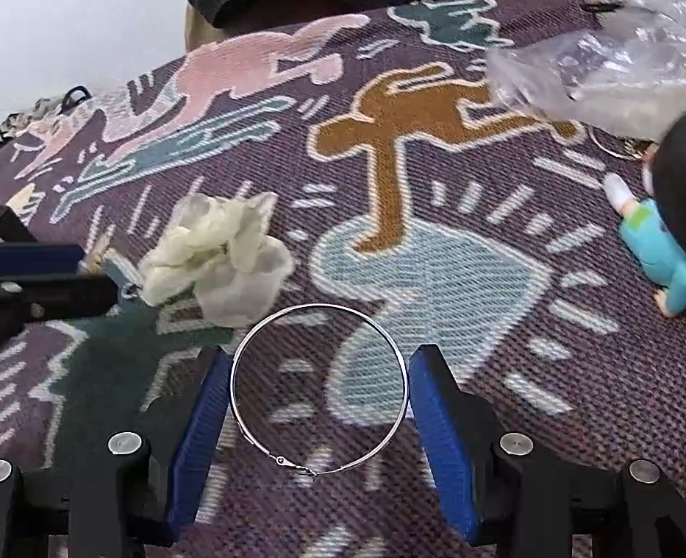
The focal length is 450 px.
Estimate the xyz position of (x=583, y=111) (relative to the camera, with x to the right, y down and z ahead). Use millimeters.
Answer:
(113, -75, 179)

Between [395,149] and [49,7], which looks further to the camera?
[49,7]

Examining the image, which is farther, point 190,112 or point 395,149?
point 190,112

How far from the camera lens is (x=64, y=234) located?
31.8 cm

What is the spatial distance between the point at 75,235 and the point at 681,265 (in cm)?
38.3

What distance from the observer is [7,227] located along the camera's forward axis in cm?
25.4

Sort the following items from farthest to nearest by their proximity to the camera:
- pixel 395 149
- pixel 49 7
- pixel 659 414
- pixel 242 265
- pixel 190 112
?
pixel 49 7 > pixel 190 112 > pixel 395 149 > pixel 242 265 > pixel 659 414

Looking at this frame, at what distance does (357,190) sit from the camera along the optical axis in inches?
9.96

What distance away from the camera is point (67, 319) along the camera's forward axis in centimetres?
15.5

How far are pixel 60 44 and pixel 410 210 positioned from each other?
1.99 meters

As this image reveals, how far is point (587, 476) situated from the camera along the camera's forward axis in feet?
0.24

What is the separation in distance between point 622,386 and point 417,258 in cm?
10.9

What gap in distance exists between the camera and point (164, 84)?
0.43 metres

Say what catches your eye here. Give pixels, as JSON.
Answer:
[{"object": "silver hoop", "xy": [320, 390]}]

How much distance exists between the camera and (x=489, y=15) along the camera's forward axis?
1.142ft

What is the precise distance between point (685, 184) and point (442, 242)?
4.64 inches

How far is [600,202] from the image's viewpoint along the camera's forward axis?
19.9 cm

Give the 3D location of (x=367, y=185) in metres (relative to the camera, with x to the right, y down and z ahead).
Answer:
(0.014, -0.052, 0.253)
